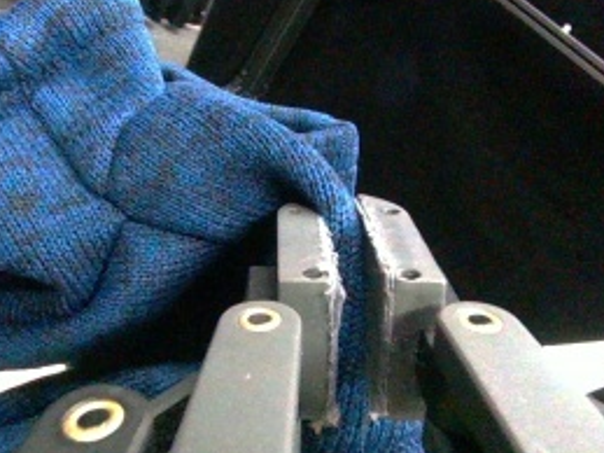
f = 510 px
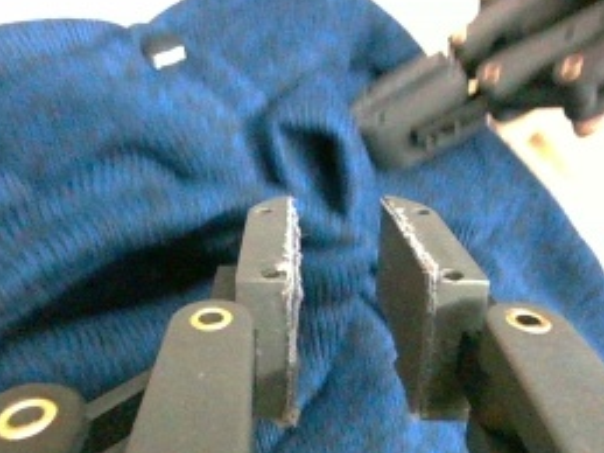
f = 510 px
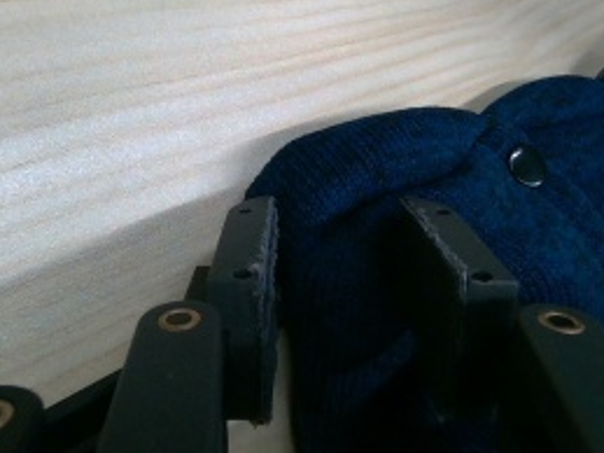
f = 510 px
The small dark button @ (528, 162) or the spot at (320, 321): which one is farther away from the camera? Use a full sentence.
Ranking the small dark button @ (528, 162) and the spot at (320, 321) by depth, the farther comes out as the small dark button @ (528, 162).
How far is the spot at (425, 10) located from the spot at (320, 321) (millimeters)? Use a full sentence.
In the real scene, the spot at (425, 10) and the spot at (320, 321) are separated by 127 millimetres, point to point.
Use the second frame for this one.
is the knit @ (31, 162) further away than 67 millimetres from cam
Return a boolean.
True
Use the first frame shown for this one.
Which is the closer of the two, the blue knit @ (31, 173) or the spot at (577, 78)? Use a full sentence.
For the blue knit @ (31, 173) versus the spot at (577, 78), closer to the camera is the blue knit @ (31, 173).
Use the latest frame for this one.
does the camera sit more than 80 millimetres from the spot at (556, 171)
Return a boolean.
True
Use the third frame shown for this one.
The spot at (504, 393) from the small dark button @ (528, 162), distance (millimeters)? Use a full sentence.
The spot at (504, 393) and the small dark button @ (528, 162) sit about 70 millimetres from each other.
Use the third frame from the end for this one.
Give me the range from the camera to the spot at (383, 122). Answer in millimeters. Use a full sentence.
The distance from the camera to the spot at (383, 122) is 1596 millimetres.
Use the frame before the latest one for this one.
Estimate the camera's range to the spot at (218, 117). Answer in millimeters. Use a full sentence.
The z-distance from the camera to the spot at (218, 117) is 133 millimetres.
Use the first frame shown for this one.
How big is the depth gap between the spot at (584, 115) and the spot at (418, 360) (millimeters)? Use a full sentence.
The distance from the camera to the spot at (584, 115) minus the distance to the spot at (418, 360) comes out to 1185 millimetres.
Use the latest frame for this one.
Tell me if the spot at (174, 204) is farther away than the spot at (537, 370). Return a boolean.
True
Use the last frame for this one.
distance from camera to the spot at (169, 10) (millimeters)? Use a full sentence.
The camera's distance to the spot at (169, 10) comes out to 122 millimetres.
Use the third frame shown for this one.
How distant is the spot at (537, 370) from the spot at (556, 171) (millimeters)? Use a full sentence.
The spot at (556, 171) and the spot at (537, 370) sit about 91 millimetres from each other.
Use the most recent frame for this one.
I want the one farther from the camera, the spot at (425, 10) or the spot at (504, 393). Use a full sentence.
Of the two, the spot at (425, 10) and the spot at (504, 393), the farther is the spot at (425, 10).
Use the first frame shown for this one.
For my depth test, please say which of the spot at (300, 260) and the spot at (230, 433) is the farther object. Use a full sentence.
For the spot at (300, 260) versus the spot at (230, 433), the deeper object is the spot at (300, 260).
